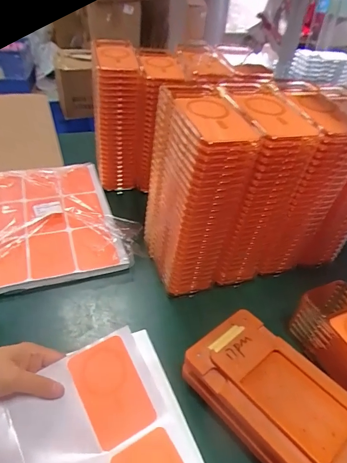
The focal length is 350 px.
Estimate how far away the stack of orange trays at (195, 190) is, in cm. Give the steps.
Opposite edges: (207, 88), (184, 294)
Actual span ≈ 31.2 cm
Span in pixels = √((207 - 184)² + (294 - 88)²) = 207 px
Distance from the camera = focal length × actual span / span in pixels = 350 × 31.2 / 207 = 52.8 cm
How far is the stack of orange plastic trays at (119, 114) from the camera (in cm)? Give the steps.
Opposite edges: (115, 40), (119, 190)
Actual span ≈ 31.6 cm
Span in pixels = √((119 - 115)² + (190 - 40)²) = 150 px
Distance from the camera = focal length × actual span / span in pixels = 350 × 31.6 / 150 = 73.7 cm
